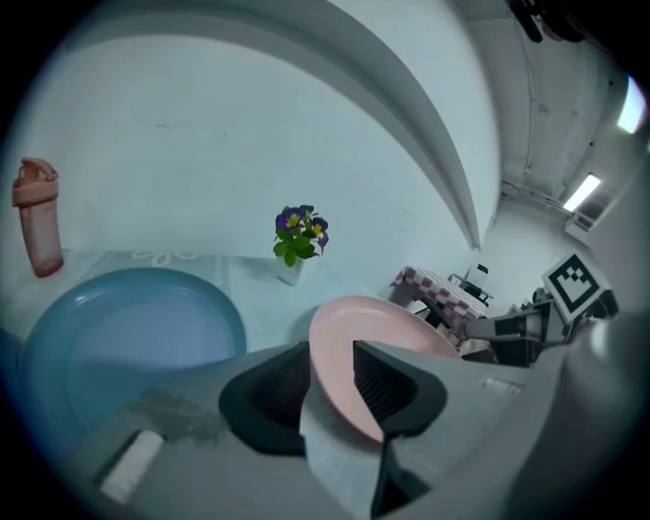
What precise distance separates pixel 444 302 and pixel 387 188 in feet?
2.658

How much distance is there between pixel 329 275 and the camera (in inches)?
15.64

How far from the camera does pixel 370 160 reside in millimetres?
521

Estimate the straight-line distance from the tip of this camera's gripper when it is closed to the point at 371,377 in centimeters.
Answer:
4.0

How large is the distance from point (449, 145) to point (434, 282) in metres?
0.812

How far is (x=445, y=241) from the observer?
50.47 inches

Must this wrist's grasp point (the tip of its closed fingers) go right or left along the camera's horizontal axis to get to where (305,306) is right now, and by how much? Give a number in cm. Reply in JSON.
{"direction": "left", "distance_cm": 4.9}

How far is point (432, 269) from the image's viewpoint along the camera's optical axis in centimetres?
139.9

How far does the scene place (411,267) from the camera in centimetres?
103.2

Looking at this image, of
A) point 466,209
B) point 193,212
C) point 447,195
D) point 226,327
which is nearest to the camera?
point 226,327

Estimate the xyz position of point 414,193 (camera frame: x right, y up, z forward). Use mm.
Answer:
(478, 385, 743)

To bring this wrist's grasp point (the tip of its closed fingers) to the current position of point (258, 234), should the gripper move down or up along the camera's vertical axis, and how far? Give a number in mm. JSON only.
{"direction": "up", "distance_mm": 141}

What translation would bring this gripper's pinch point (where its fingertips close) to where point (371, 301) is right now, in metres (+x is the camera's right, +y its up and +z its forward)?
(0.068, -0.017, 0.156)

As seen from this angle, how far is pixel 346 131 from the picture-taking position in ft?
1.386

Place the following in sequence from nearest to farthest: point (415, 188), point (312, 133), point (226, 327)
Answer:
point (226, 327)
point (312, 133)
point (415, 188)

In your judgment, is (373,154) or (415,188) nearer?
(373,154)

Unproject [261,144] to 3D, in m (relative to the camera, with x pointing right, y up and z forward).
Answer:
(-0.181, 0.318, 0.332)

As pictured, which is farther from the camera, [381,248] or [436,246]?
[436,246]

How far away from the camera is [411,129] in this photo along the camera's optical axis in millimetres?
536

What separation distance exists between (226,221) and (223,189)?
0.295 feet

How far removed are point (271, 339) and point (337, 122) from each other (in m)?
0.605

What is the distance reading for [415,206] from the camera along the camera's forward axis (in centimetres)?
79.7

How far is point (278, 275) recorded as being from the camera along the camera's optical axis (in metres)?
0.303

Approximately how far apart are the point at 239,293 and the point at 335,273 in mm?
257

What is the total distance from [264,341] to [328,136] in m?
0.559

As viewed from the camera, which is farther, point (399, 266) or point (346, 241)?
point (399, 266)

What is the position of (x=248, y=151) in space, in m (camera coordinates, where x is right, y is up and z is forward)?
(-0.212, 0.293, 0.324)
